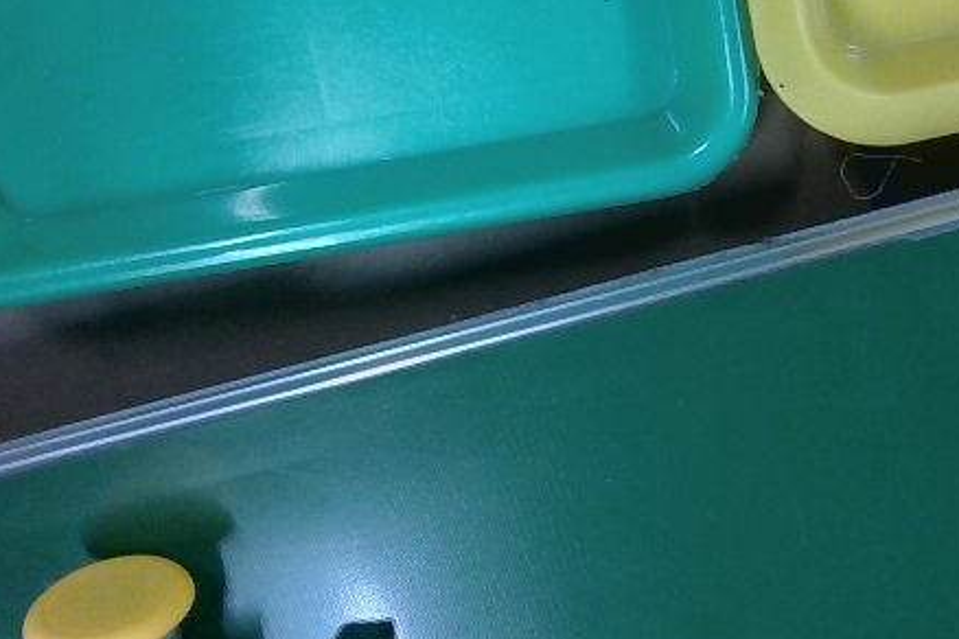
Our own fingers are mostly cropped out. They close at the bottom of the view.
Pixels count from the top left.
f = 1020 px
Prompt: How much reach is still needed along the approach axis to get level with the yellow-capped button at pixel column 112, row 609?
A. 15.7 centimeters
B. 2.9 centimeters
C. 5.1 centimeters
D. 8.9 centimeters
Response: D

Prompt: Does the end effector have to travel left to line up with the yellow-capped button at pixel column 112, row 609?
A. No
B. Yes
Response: B

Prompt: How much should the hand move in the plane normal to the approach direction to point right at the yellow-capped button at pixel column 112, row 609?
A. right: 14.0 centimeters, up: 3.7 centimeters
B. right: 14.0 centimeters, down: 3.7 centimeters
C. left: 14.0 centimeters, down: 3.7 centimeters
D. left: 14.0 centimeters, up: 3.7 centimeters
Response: C

